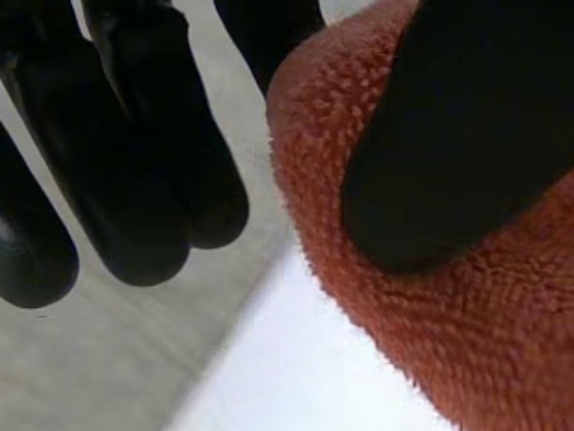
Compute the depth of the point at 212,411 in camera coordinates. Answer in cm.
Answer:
61.3 cm
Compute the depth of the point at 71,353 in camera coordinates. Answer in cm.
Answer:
64.2 cm
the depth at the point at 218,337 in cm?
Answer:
71.3 cm
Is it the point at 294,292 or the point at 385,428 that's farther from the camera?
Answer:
the point at 294,292
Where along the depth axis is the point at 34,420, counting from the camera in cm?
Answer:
61.8 cm
